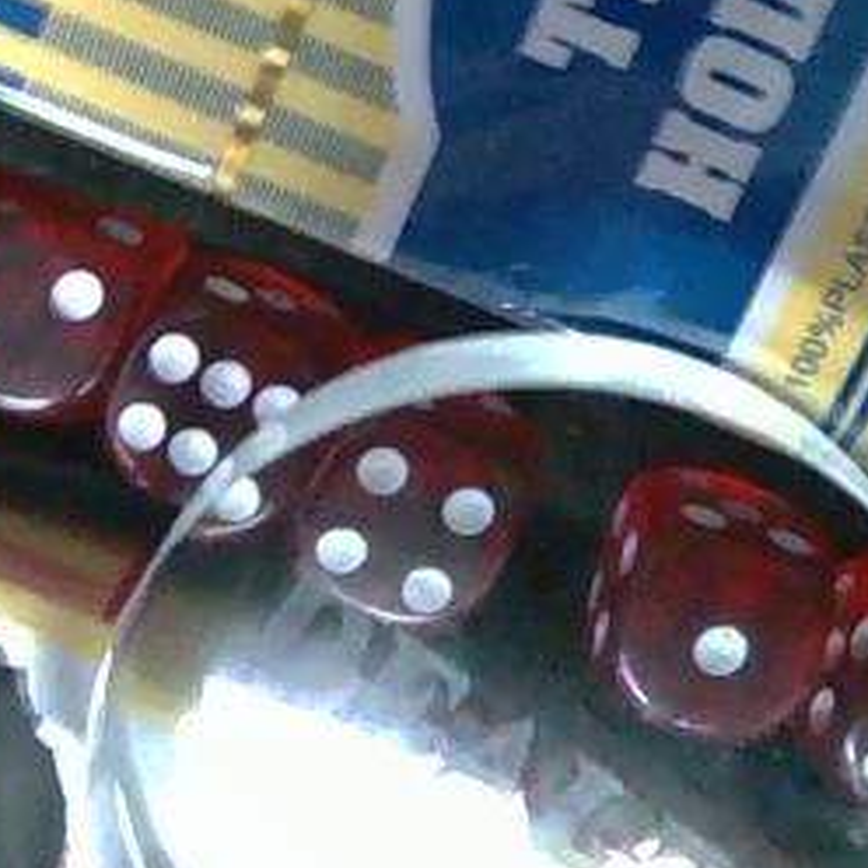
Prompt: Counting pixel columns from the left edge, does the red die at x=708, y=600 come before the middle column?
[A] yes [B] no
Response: [B] no

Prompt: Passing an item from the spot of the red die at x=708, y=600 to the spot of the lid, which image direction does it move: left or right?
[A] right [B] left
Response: [B] left

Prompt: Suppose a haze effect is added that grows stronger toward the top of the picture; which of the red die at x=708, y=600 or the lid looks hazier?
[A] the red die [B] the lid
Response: [A] the red die

